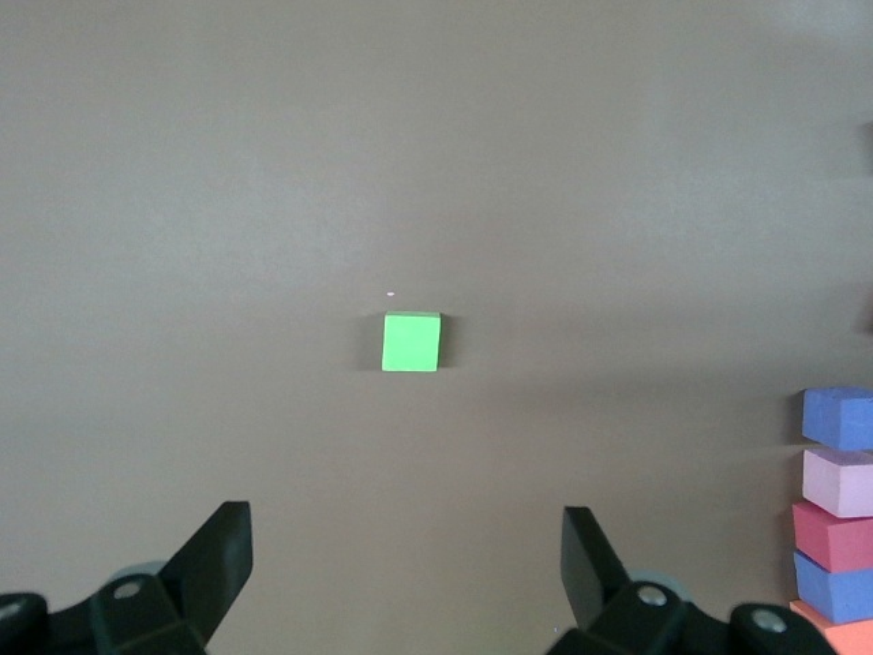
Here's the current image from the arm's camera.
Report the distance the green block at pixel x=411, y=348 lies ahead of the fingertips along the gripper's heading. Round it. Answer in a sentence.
The green block at pixel x=411, y=348 lies ahead of the gripper tips, along the gripper axis, by 16 inches.
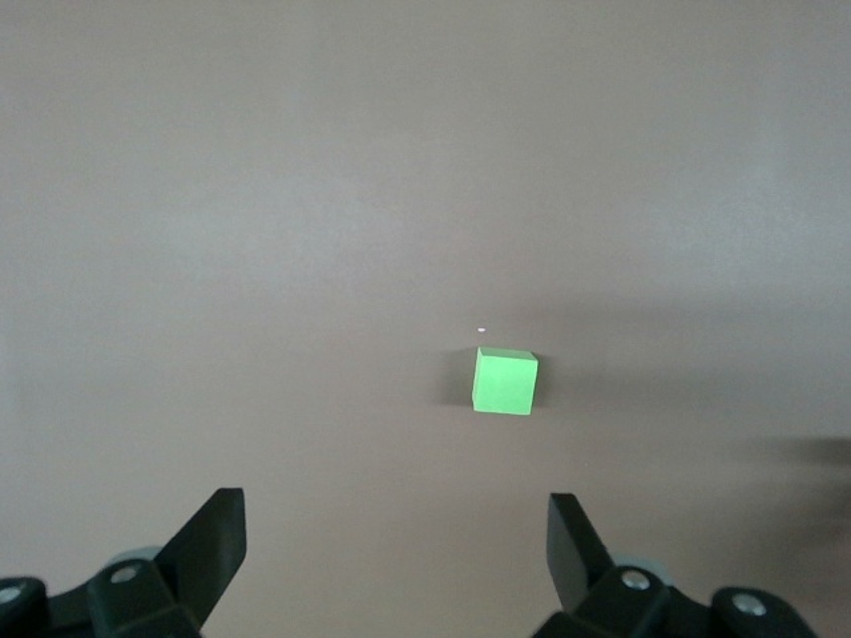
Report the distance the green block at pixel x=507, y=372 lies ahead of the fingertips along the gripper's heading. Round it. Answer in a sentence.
The green block at pixel x=507, y=372 lies ahead of the gripper tips, along the gripper axis, by 15 inches.
